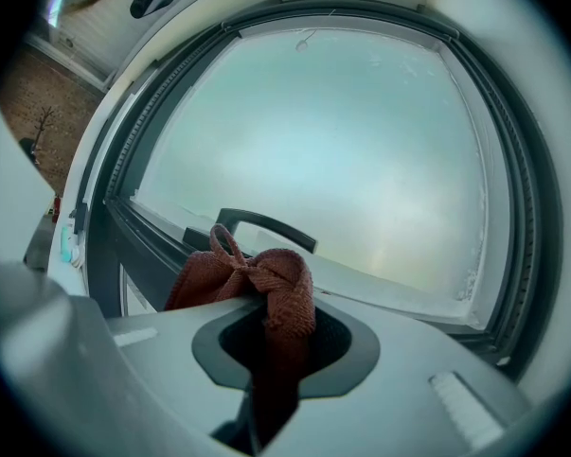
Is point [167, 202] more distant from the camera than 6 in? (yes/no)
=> yes
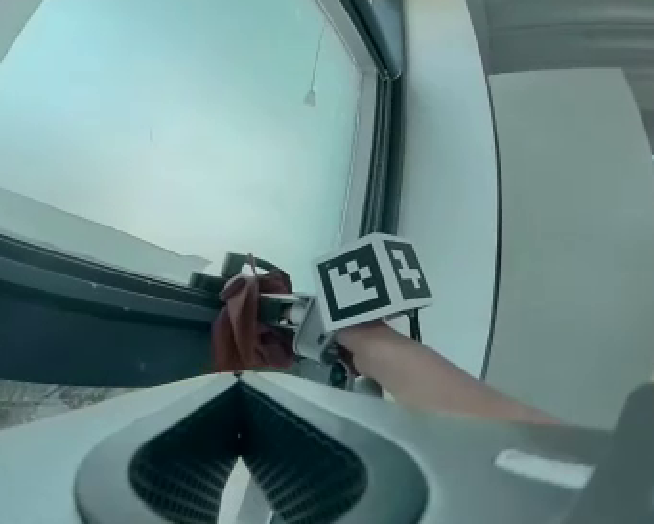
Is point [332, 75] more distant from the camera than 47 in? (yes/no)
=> no
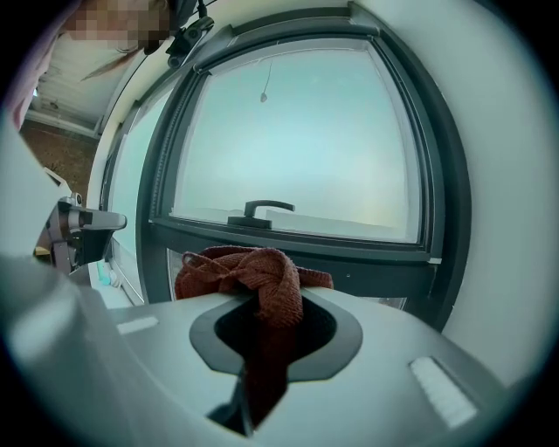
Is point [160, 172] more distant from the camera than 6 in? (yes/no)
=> yes
